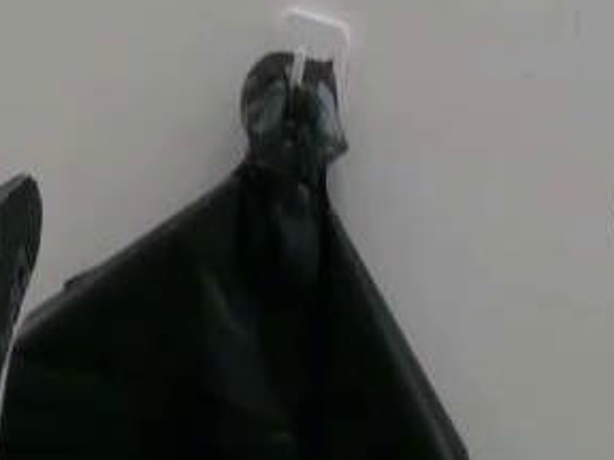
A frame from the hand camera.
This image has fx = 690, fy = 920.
Input: What depth does the camera see the surface at column 69, row 194 at?
Output: 48.6cm.
Input: Taking depth into account, what's the distance between the surface at column 69, row 194 and the surface at column 546, row 128?
Output: 32.8cm.
Input: Along the viewing direction, how far away is the surface at column 591, row 107?
Output: 45.4cm.
Input: What's the z-distance of the surface at column 45, row 454 from the camera?
Output: 43.4cm.
Input: How much distance separates the camera from the surface at column 82, row 113?
Output: 48.7cm.
